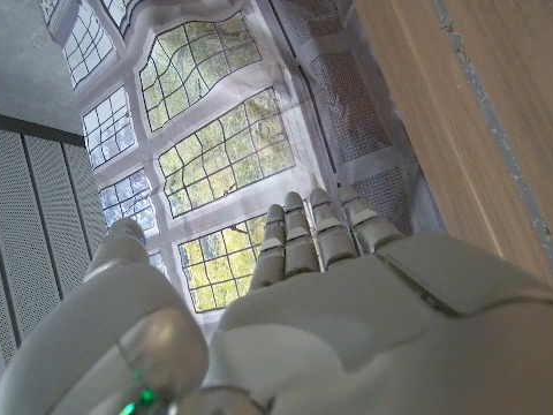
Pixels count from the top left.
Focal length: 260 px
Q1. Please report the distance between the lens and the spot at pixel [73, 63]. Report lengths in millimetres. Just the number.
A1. 795

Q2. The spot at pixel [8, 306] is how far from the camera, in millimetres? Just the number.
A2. 982

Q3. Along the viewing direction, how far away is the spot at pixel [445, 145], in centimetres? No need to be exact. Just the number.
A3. 38

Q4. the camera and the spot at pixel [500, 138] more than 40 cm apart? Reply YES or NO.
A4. NO.

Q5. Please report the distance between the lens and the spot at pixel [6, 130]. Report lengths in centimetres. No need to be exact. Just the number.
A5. 117

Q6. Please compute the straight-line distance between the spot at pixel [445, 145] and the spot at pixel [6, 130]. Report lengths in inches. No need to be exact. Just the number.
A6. 69

